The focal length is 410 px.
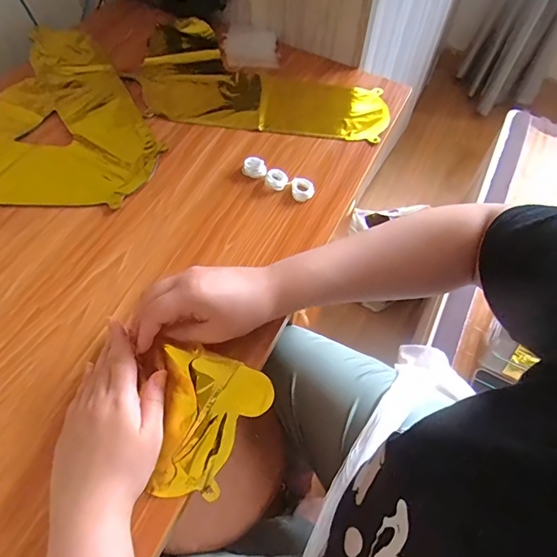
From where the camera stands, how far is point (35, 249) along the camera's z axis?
463 millimetres

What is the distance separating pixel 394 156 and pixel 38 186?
147.6cm

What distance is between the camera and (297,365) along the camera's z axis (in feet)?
2.077

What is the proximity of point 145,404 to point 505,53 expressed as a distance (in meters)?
1.844

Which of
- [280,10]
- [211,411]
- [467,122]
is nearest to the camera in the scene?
[211,411]

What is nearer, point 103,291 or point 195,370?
point 195,370

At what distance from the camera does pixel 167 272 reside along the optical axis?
455 mm

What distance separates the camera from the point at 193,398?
1.195 feet

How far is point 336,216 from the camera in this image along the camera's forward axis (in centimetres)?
49.8

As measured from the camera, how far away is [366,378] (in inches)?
24.35

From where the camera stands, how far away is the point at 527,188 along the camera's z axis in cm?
108.6

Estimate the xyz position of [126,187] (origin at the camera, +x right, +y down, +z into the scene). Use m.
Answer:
(-0.190, -0.113, 0.512)

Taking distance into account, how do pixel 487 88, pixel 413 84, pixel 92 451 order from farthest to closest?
pixel 487 88
pixel 413 84
pixel 92 451

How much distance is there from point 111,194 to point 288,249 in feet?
0.753

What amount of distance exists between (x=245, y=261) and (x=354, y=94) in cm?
35.0

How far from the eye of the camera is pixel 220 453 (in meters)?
0.357

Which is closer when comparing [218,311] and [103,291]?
[218,311]

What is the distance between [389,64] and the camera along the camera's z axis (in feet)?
3.757

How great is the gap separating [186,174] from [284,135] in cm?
14.8

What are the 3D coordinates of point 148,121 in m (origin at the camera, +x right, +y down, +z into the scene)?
(-0.179, -0.217, 0.566)

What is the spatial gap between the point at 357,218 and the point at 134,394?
0.971 metres

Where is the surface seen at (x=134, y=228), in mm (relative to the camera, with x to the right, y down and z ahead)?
(-169, -58, 480)

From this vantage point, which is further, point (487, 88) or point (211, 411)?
point (487, 88)
